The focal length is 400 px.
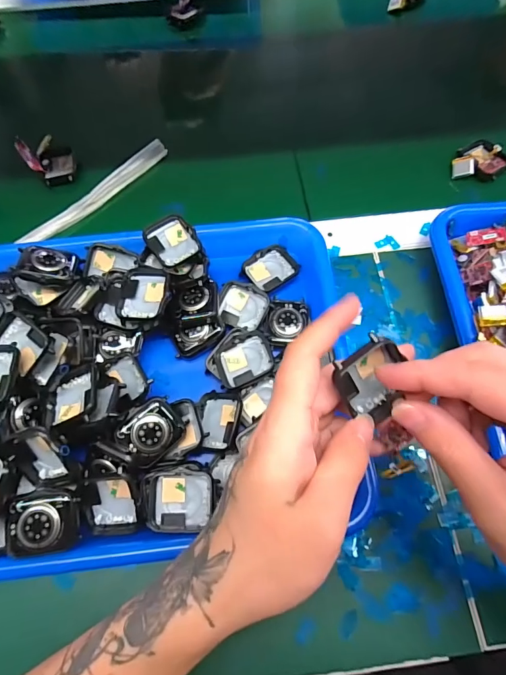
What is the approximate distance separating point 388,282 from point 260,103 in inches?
66.03

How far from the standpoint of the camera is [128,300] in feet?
0.995

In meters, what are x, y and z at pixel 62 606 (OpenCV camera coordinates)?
(-0.159, 0.225, 0.331)

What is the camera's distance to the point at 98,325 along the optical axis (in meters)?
0.303

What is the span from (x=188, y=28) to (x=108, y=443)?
0.524 m

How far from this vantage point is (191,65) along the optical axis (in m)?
0.819

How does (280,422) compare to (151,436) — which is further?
(151,436)

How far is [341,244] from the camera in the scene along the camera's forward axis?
0.366 metres

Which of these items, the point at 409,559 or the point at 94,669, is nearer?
the point at 94,669

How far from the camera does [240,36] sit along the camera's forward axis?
57.6cm

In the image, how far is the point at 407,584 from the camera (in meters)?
0.267

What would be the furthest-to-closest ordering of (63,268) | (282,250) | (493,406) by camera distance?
(282,250) > (63,268) > (493,406)

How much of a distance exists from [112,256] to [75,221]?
85mm

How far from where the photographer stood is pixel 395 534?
0.278 meters

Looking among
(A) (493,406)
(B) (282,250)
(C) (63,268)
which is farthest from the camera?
(B) (282,250)

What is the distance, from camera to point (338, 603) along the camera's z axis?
26.2 cm

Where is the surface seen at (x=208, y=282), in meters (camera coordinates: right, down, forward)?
(-0.037, -0.045, 0.323)

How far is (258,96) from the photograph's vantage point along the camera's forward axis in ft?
5.597

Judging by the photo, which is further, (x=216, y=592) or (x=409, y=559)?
(x=409, y=559)

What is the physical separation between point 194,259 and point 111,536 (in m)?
0.209

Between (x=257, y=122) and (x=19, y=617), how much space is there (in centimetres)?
189.6

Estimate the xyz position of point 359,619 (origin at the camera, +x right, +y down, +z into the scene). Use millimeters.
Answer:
(70, 184, 258)

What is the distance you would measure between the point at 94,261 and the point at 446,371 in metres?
0.278
